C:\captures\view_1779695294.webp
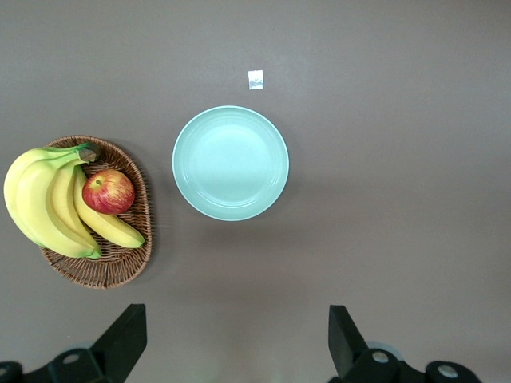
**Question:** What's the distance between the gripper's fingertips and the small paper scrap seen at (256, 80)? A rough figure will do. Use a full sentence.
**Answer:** Right now, the small paper scrap seen at (256, 80) is 43 cm from the gripper tips.

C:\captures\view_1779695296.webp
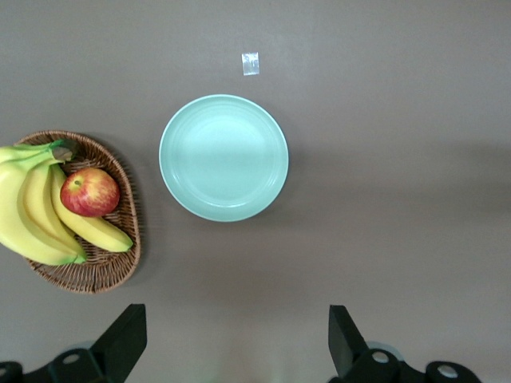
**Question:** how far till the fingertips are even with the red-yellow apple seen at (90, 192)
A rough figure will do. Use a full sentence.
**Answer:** In the pointing direction, the distance still to close between the jaws and the red-yellow apple seen at (90, 192) is 27 cm.

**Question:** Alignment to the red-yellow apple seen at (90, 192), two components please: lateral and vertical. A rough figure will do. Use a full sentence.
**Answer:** To point right at the red-yellow apple seen at (90, 192), I need to shift 23 cm to the left and 4 cm up.

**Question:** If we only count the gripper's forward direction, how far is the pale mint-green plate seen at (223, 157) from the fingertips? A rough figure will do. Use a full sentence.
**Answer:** Looking down the gripper's axis, the fingertips are behind the pale mint-green plate seen at (223, 157) by 34 cm.

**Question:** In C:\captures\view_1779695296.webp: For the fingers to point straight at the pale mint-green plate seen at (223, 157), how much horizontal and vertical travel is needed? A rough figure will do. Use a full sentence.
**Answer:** To line the gripper up with the pale mint-green plate seen at (223, 157), it should move 4 cm to the left and 9 cm up.

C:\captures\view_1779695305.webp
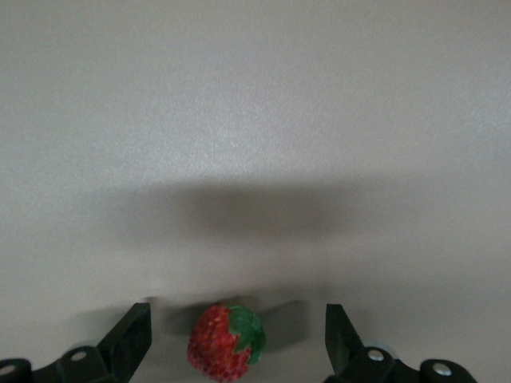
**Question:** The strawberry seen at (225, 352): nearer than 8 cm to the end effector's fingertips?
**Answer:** Yes

